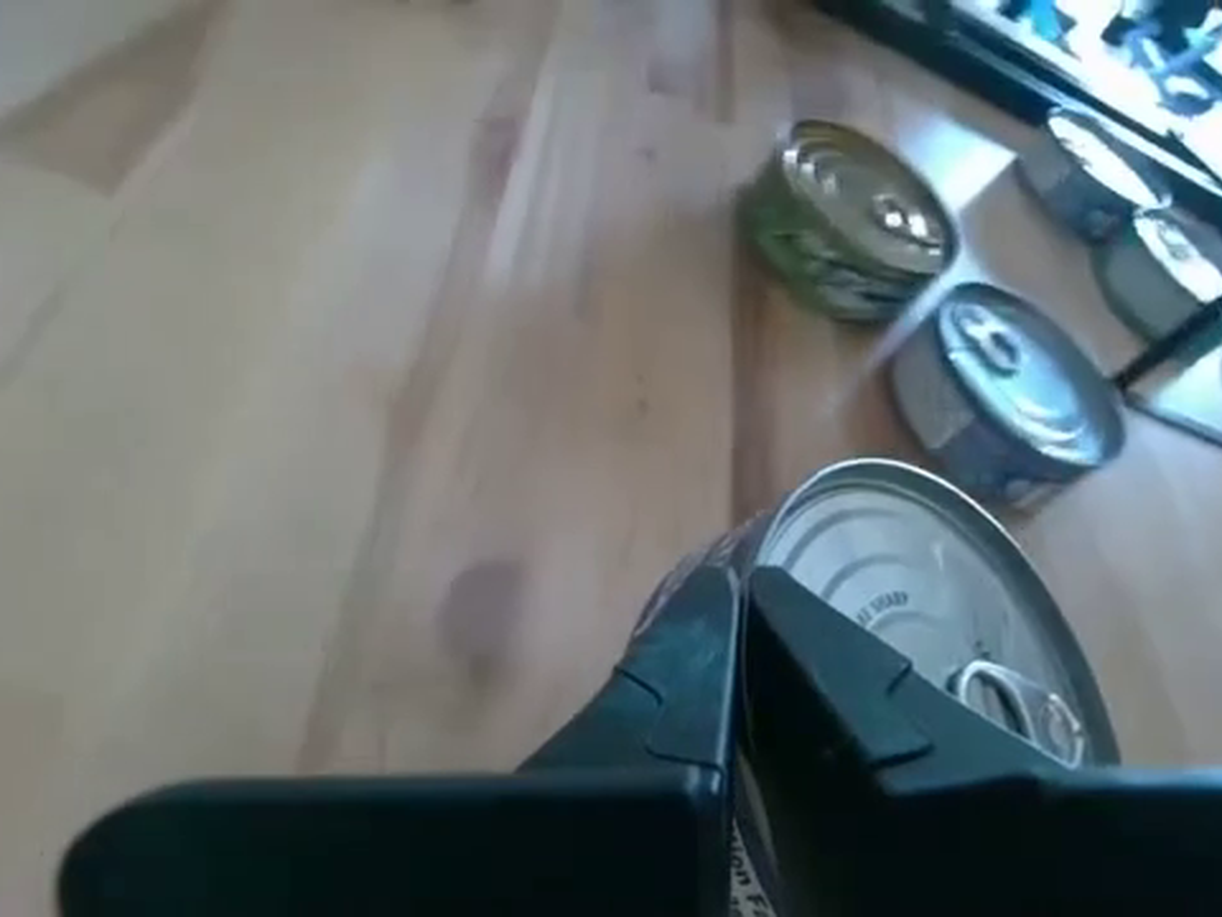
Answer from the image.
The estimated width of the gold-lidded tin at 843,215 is 7.5 cm.
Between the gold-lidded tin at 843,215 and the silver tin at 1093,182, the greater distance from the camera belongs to the silver tin.
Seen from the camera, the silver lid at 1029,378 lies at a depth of 30.4 cm.
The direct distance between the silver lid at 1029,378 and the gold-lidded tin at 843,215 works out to 9.1 cm.
